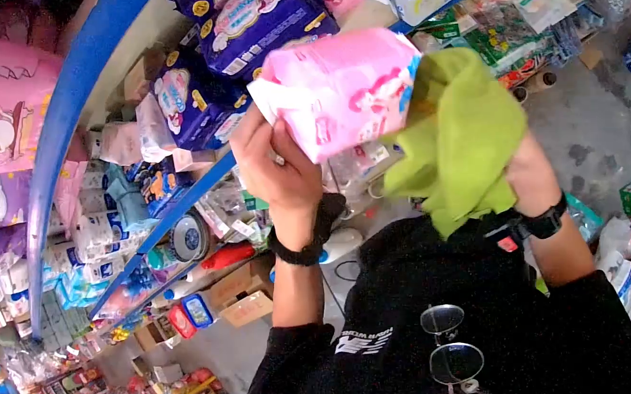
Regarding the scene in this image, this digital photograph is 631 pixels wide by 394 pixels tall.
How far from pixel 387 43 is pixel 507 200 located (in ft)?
0.62

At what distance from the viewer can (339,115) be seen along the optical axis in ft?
0.67

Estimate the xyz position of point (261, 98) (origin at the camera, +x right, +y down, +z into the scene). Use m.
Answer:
(-0.040, -0.069, 0.199)

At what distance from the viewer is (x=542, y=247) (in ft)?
0.87

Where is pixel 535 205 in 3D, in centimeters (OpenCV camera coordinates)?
(22.8, 1.3, 24.4)

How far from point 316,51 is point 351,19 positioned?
30.1cm

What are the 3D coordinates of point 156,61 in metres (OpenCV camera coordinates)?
(-0.302, -0.235, 0.435)

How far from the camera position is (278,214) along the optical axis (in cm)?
30.4

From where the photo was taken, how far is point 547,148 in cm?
98.7

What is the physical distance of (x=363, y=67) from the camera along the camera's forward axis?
0.19 m

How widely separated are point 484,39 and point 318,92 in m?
0.64

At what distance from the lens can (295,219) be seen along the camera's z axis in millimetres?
295

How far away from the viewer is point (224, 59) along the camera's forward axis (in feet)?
1.23

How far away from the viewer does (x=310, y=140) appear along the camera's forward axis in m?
0.22

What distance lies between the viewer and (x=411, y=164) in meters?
0.26

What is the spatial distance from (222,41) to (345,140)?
268 millimetres
